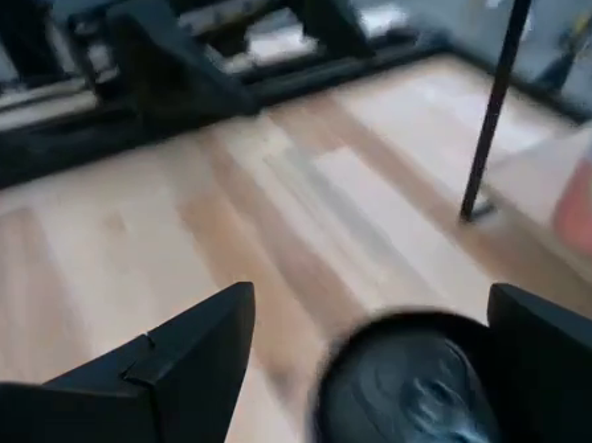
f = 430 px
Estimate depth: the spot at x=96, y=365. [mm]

66

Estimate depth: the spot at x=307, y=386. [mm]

247

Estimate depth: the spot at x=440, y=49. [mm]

486

